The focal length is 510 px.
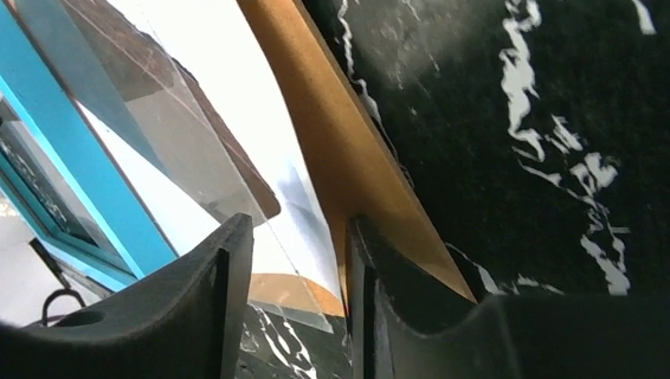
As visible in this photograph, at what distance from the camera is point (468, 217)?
0.128 meters

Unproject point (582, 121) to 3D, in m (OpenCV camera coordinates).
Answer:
(0.045, -0.012, 0.093)

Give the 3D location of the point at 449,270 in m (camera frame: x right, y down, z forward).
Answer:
(0.031, 0.022, 0.140)

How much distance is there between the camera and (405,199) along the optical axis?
0.133 m

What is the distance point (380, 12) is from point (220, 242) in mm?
62

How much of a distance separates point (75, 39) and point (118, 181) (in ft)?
0.271

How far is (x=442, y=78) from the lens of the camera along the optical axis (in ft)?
0.352

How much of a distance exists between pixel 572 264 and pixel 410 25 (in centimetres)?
6.4

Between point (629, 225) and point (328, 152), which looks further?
point (328, 152)

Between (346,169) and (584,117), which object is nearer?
(584,117)

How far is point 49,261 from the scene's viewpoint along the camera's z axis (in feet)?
2.503

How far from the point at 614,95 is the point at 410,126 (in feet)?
0.150

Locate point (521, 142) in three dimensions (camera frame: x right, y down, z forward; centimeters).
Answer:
(3.8, -1.0, 10.5)

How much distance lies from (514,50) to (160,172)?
0.584 feet

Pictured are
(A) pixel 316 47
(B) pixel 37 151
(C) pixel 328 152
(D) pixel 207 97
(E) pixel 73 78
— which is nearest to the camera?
(A) pixel 316 47

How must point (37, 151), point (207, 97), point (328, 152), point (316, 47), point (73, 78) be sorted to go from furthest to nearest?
point (37, 151), point (73, 78), point (207, 97), point (328, 152), point (316, 47)

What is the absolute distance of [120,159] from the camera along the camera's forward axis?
25.7 centimetres

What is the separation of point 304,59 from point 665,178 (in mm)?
78

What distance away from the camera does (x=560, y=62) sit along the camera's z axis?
89 mm

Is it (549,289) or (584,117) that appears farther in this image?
(549,289)

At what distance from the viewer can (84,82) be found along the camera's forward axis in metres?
0.223

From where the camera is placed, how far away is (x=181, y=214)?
0.802 feet

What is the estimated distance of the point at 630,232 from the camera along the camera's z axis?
0.102 meters
